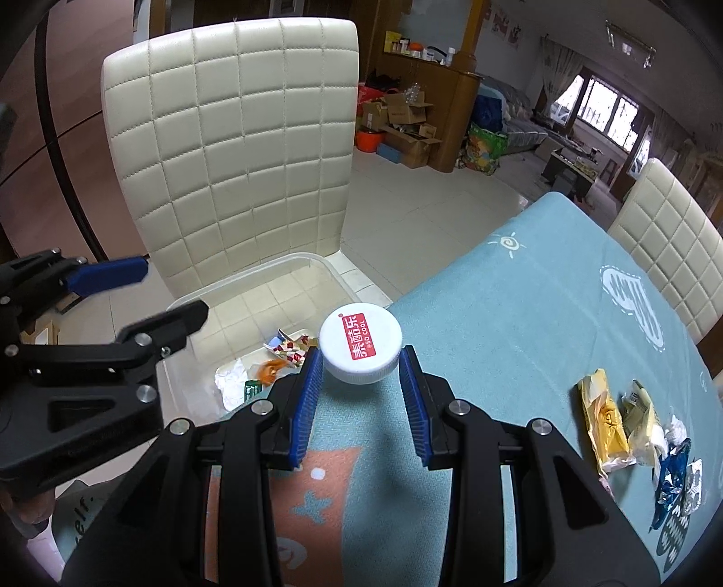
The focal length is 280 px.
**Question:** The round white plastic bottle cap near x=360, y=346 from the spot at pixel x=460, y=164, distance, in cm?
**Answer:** Measured in 3D, the distance from the round white plastic bottle cap near x=360, y=346 to the spot at pixel x=460, y=164 is 251.3 cm.

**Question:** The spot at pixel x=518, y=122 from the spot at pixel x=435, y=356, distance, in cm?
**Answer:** Measured in 3D, the distance from the spot at pixel x=518, y=122 to the spot at pixel x=435, y=356 is 424.6 cm.

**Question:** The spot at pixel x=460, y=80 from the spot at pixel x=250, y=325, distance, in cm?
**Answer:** Measured in 3D, the distance from the spot at pixel x=460, y=80 to the spot at pixel x=250, y=325 is 206.1 cm.

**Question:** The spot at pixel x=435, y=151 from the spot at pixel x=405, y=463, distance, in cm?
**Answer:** Measured in 3D, the distance from the spot at pixel x=435, y=151 to the spot at pixel x=405, y=463 is 227.6 cm.

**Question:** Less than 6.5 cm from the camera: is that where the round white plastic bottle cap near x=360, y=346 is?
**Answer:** No.

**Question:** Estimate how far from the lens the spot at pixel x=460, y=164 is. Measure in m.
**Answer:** The camera is separated from the spot at pixel x=460, y=164 by 2.181 m.

